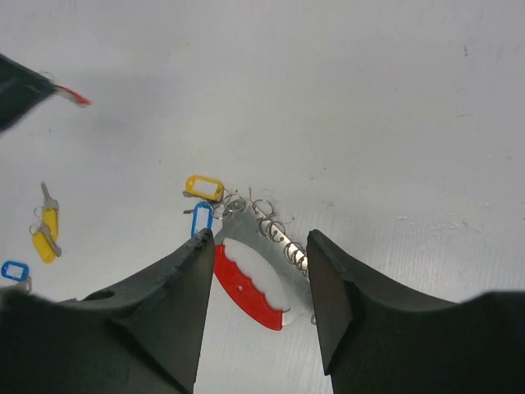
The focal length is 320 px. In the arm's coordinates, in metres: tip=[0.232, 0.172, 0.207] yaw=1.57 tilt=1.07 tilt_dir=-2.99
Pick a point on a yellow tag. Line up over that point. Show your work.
Yellow tag: pixel (207, 188)
Going straight down, the gripper lands at: (311, 245)
Gap right in the image ≈ -0.120 m
Gap up in the image ≈ 0.066 m
Image right, in the arm's axes = (cos(yaw), sin(yaw)) = (cos(1.57), sin(1.57)) = (0.001, 1.000)
Image up, in the arm's axes = (-sin(yaw), cos(yaw)) = (-1.000, 0.001)
Move = gap right * image right + gap up * image up = -0.120 * (0.001, 1.000) + 0.066 * (-1.000, 0.001) = (-0.066, -0.120) m
Target = tip + move = (0.232, 0.172) + (-0.066, -0.120) = (0.166, 0.052) m
Distance to move = sqrt((-0.066)^2 + (-0.120)^2) = 0.137 m
Lined up before the move (within 0.02 m)? 0.137 >= 0.02, so no
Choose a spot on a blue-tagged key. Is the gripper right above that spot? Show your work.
Blue-tagged key: pixel (203, 213)
Going straight down, the gripper lands at: (311, 245)
Gap right in the image ≈ -0.124 m
Gap up in the image ≈ 0.038 m
Image right, in the arm's axes = (cos(yaw), sin(yaw)) = (cos(1.57), sin(1.57)) = (0.001, 1.000)
Image up, in the arm's axes = (-sin(yaw), cos(yaw)) = (-1.000, 0.001)
Move = gap right * image right + gap up * image up = -0.124 * (0.001, 1.000) + 0.038 * (-1.000, 0.001) = (-0.038, -0.124) m
Target = tip + move = (0.232, 0.172) + (-0.038, -0.124) = (0.194, 0.048) m
Distance to move = sqrt((-0.038)^2 + (-0.124)^2) = 0.130 m
Lined up (within 0.02 m)? 0.130 >= 0.02, so no
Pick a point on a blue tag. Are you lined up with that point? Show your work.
Blue tag: pixel (19, 275)
Going straight down, the gripper lands at: (311, 245)
Gap right in the image ≈ -0.396 m
Gap up in the image ≈ -0.040 m
Image right, in the arm's axes = (cos(yaw), sin(yaw)) = (cos(1.57), sin(1.57)) = (0.001, 1.000)
Image up, in the arm's axes = (-sin(yaw), cos(yaw)) = (-1.000, 0.001)
Move = gap right * image right + gap up * image up = -0.396 * (0.001, 1.000) + (-0.040) * (-1.000, 0.001) = (0.040, -0.396) m
Target = tip + move = (0.232, 0.172) + (0.040, -0.396) = (0.272, -0.224) m
Distance to move = sqrt(0.040^2 + (-0.396)^2) = 0.398 m
Lined up (within 0.02 m)? 0.398 >= 0.02, so no
